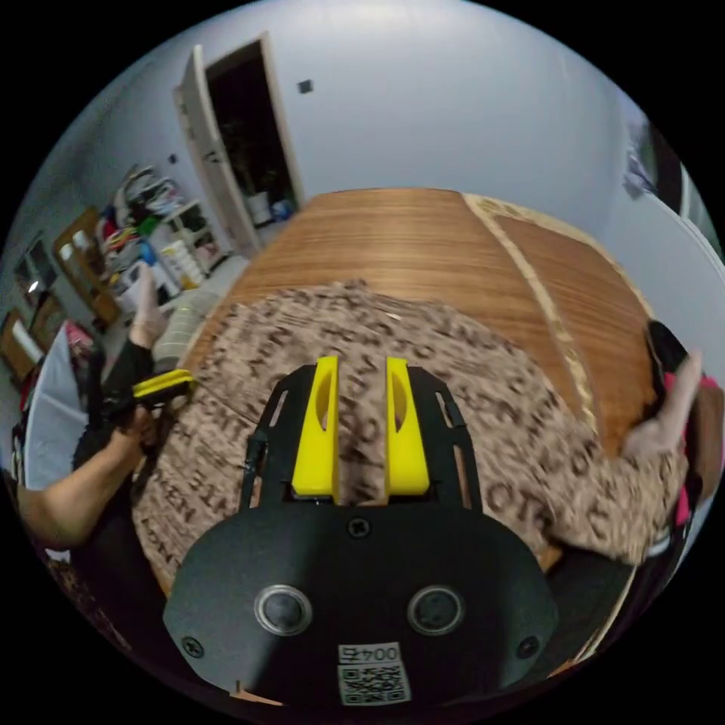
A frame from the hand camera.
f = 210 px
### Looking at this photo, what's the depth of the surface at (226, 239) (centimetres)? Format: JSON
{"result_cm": 177.4}

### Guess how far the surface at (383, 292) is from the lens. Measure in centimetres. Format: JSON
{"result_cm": 40.9}

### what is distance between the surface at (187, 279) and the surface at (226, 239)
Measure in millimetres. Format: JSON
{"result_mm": 598}

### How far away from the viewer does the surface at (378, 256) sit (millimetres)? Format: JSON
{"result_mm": 487}

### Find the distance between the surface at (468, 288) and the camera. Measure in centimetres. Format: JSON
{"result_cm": 39.7}

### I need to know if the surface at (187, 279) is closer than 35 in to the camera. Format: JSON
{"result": false}

